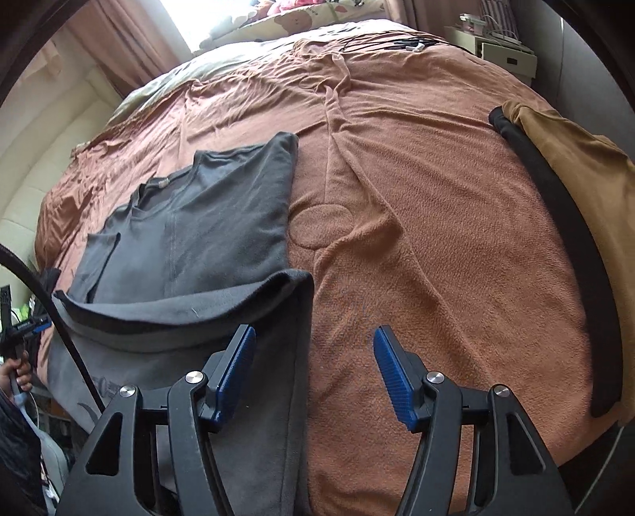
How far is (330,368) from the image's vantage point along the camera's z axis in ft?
0.593

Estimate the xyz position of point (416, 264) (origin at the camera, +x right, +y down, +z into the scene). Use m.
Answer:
(0.087, -0.002, 0.199)

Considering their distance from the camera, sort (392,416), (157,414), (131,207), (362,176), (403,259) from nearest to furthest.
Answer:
(157,414), (392,416), (403,259), (362,176), (131,207)

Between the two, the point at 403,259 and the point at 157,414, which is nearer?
the point at 157,414

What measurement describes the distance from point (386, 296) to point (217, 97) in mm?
724

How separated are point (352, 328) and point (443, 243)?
11.1 cm

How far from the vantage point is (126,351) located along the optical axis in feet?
0.756

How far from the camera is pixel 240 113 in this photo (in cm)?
46.6

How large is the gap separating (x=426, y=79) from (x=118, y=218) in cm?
71.9

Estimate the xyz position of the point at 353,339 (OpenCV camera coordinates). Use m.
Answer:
(0.031, 0.057, 0.189)

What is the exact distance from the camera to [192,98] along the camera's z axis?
2.186ft

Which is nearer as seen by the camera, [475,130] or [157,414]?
[157,414]

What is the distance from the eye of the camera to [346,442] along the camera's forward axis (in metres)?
0.150

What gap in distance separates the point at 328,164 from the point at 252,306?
0.660 feet

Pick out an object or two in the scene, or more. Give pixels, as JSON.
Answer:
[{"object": "dark band", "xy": [564, 191]}, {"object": "hem", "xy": [191, 310]}]

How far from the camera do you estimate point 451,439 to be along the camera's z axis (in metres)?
0.049

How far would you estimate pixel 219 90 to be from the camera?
59.7cm

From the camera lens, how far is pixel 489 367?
147 millimetres
